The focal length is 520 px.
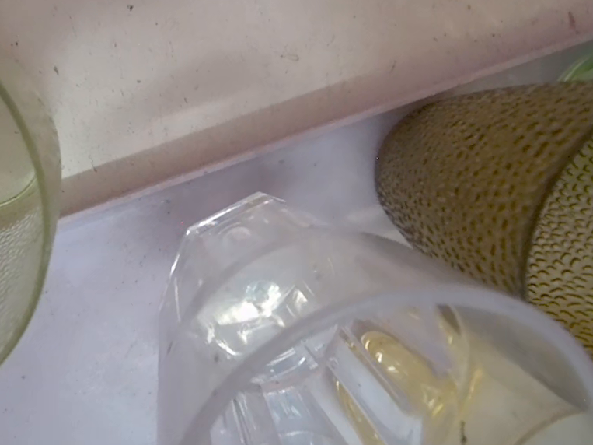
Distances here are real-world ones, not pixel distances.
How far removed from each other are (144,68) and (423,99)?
112 millimetres

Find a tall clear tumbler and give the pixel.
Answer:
(342, 389)

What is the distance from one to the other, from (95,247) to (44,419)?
0.078 m

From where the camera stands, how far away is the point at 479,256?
0.519 ft

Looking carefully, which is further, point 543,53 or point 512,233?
point 543,53

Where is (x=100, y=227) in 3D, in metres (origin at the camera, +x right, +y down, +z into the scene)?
(-0.078, 0.002, 0.197)

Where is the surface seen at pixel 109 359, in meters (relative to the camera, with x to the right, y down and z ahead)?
(-0.081, 0.055, 0.214)

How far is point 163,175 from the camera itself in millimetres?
203

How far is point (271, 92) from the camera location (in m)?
0.210

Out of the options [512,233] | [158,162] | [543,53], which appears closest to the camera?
[512,233]

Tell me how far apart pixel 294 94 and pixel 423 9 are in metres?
0.059

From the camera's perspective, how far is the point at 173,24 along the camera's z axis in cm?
19.0

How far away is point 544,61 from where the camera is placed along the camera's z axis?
0.792 feet

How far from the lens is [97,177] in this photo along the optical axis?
0.637 ft

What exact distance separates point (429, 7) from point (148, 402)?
0.192 metres

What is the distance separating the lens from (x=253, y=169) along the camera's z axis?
0.699 feet

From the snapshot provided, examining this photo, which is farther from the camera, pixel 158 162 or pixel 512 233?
pixel 158 162

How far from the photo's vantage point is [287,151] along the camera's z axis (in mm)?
215
